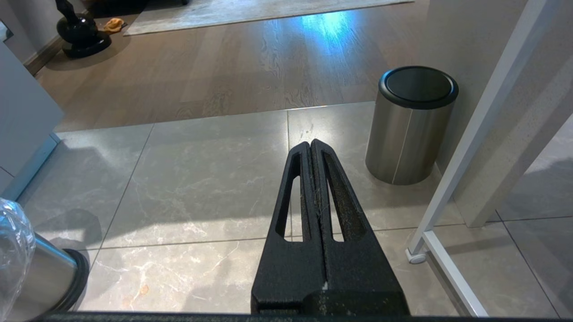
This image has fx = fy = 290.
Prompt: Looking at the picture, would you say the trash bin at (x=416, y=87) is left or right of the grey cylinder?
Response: right

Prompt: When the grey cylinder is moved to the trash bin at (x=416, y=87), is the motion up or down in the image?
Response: up

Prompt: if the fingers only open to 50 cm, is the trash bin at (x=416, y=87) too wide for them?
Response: No.

